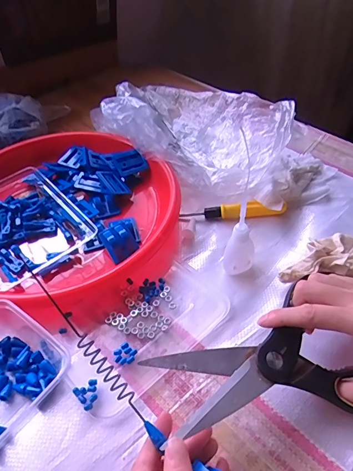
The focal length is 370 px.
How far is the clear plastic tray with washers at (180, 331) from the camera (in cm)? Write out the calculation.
Edge pixels: (90, 413), (229, 302)
Real size: about 17.5 cm
Size in the image = sqrt((229 - 90)^2 + (413 - 302)^2) = 178 px
Distance from the camera = focal length * real size / size in the image = 370 * 17.5 / 178 = 36.4 cm
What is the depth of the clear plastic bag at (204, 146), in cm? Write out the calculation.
Edge pixels: (90, 114), (285, 146)
Real size: about 27.6 cm
Size in the image = sqrt((285 - 90)^2 + (146 - 114)^2) = 198 px
Distance from the camera = focal length * real size / size in the image = 370 * 27.6 / 198 = 51.6 cm
